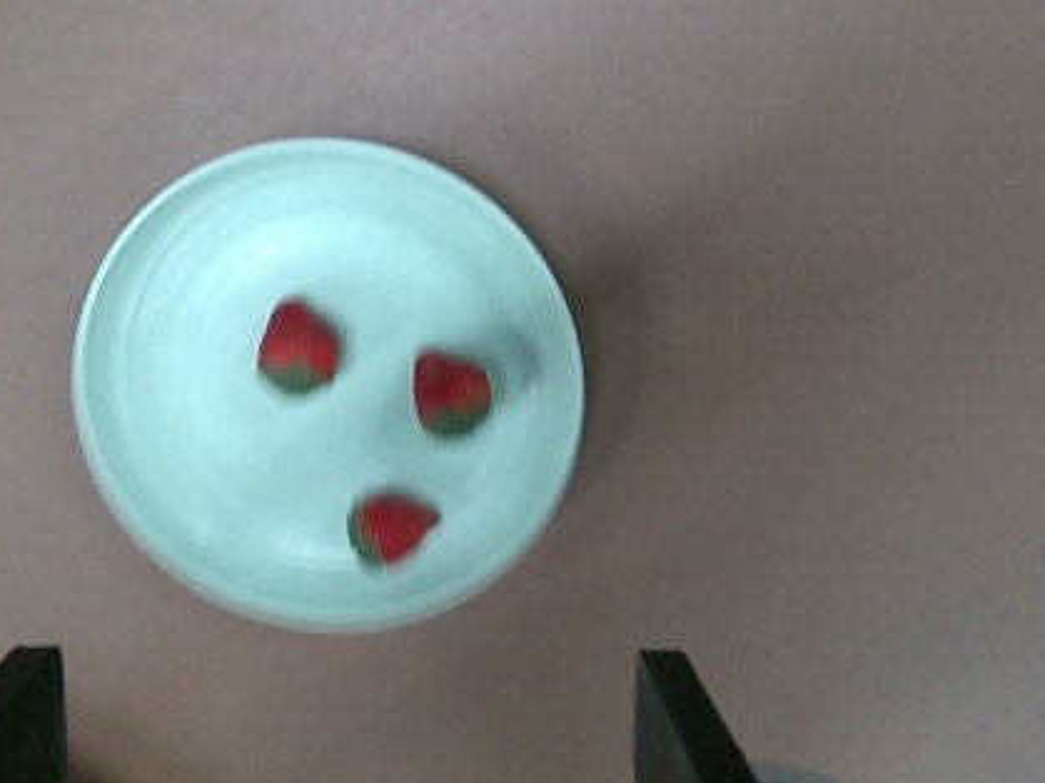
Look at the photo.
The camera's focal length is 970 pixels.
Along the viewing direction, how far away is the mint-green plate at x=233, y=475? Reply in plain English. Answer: Approximately 39.9 cm.
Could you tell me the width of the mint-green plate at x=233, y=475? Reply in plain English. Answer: Just about 19.5 cm.
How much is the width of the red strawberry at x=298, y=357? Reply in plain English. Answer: Probably around 2.9 cm.
